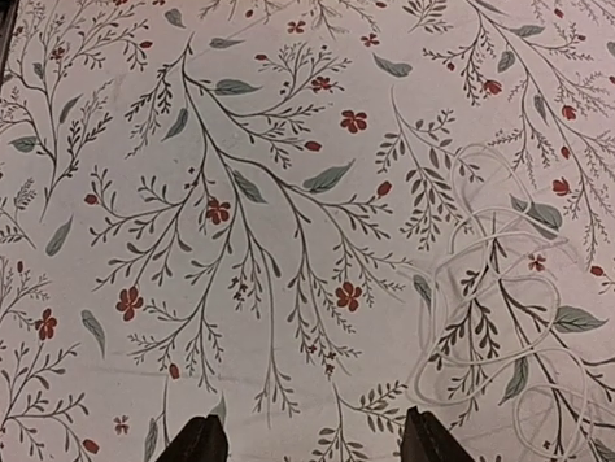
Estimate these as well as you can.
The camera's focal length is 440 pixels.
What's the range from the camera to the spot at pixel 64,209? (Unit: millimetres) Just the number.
264
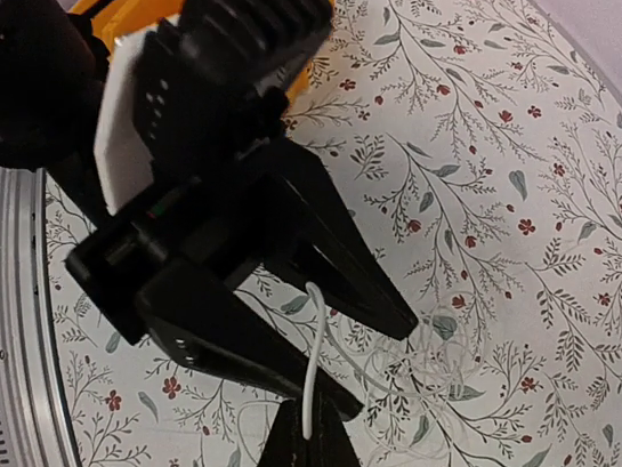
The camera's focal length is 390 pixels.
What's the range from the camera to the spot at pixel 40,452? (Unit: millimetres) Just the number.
285
